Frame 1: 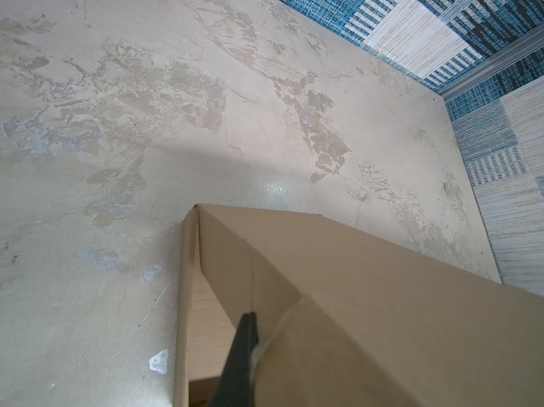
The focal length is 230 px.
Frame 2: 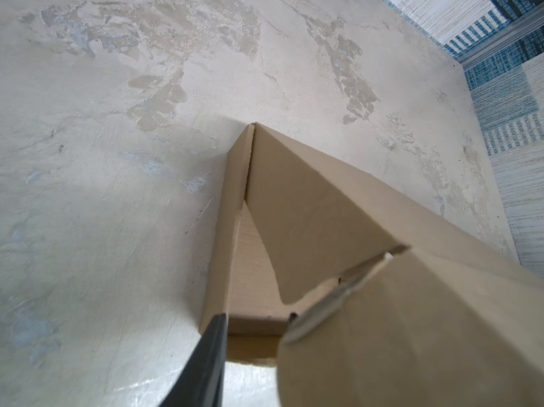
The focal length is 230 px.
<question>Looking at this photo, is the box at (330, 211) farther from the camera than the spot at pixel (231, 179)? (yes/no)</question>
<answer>no</answer>
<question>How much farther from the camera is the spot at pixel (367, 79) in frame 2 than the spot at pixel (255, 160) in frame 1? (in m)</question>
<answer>0.097 meters</answer>
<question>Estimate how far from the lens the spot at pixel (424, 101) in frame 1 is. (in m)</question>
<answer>0.637 meters</answer>
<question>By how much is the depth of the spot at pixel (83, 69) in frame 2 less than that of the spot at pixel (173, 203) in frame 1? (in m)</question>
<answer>0.063 meters</answer>
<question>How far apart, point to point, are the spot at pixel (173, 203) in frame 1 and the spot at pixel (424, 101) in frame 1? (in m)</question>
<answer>0.701 meters</answer>
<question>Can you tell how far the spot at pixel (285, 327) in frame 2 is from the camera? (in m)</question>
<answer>0.211 meters</answer>
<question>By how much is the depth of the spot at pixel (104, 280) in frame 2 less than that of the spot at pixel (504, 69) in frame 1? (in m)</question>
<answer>0.488 meters</answer>
